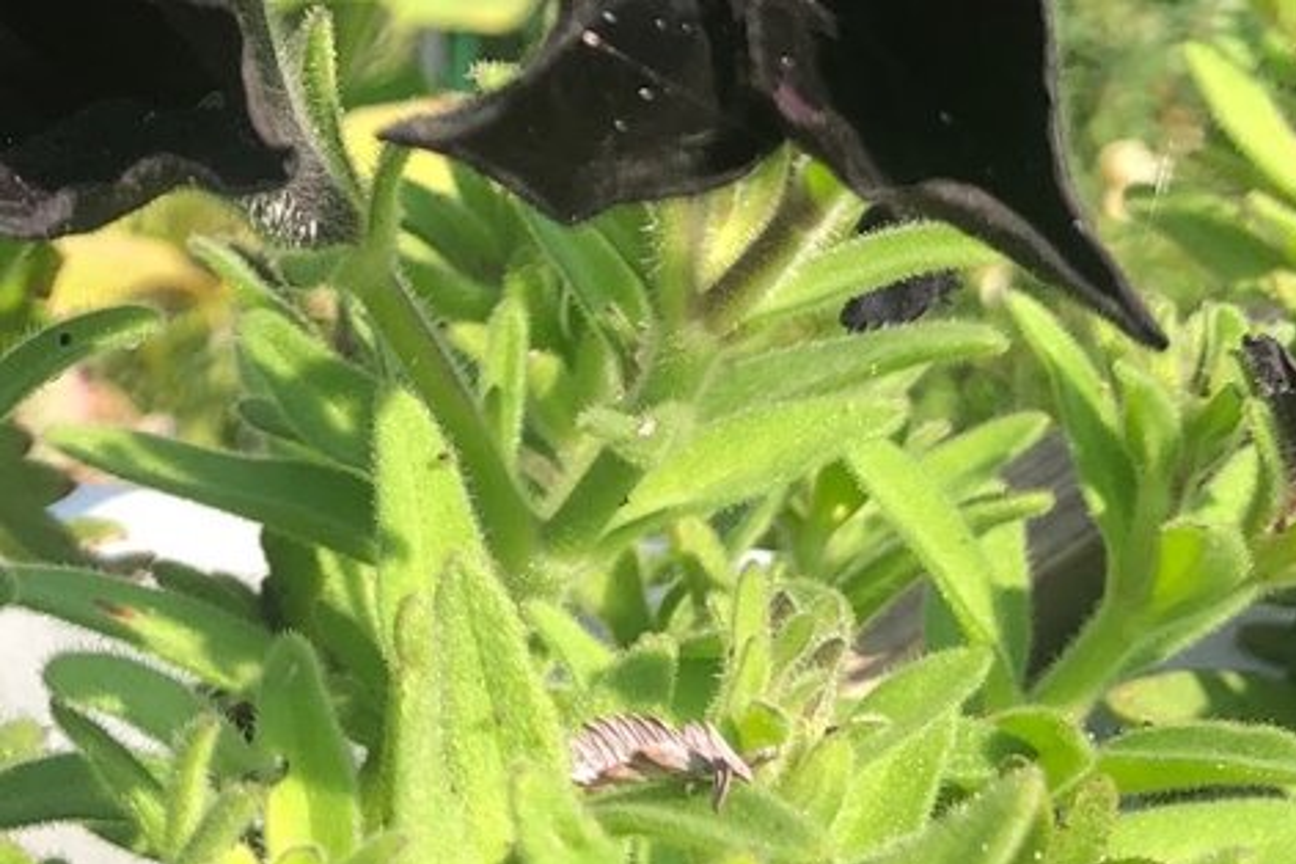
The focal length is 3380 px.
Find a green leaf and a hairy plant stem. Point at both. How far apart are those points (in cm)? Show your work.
Green leaf: at (463, 736), depth: about 30.4 cm
Hairy plant stem: at (436, 378), depth: about 36.2 cm
Difference across the image: about 3.6 cm
Depth difference = 36.2 - 30.4 = 5.8 cm
Straight-line distance = sqrt(difference across the image^2 + depth difference^2) = sqrt(3.6^2 + 5.8^2) = 6.8 cm
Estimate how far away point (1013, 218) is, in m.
0.28
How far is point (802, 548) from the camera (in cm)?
45.2
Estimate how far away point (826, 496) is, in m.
0.45
